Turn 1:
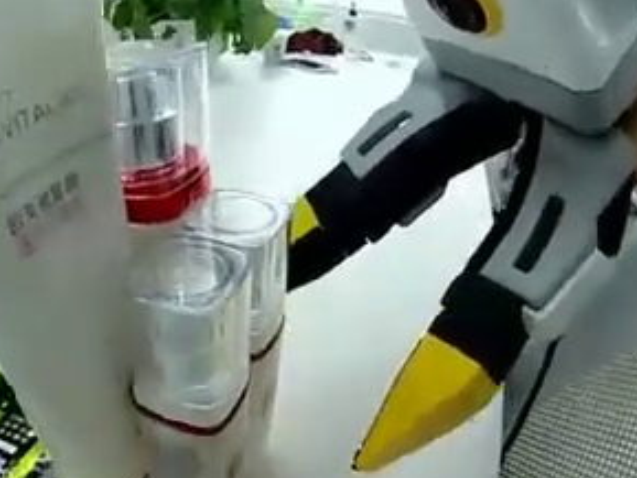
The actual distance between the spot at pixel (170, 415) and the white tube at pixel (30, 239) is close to 0.06 metres.
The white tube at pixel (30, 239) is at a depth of 0.08 metres.
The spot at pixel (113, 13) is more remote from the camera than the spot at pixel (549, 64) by 0.77 metres.
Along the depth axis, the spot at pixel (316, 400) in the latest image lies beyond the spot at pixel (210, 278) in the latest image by 0.12 metres.
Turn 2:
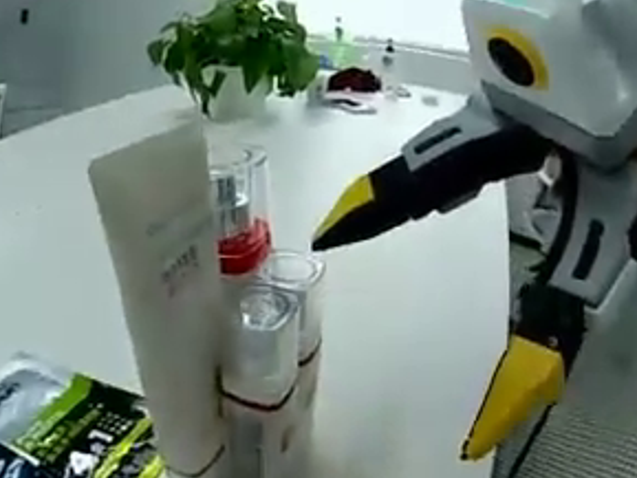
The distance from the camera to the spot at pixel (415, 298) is 0.42 metres.
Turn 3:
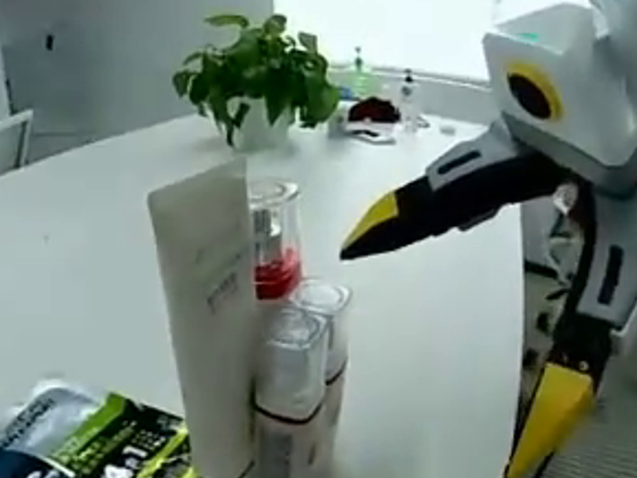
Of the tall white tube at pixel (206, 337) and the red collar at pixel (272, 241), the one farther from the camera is the red collar.
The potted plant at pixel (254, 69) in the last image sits 0.98 metres from the camera.
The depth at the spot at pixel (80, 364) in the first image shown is 0.10 metres.
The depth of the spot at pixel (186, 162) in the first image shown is 0.13 metres.
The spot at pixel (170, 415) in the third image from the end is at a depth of 0.11 metres.
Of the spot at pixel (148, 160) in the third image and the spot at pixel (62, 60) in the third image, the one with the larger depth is the spot at pixel (62, 60) in the third image.
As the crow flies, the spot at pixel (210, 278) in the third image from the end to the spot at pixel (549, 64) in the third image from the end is 0.11 metres.
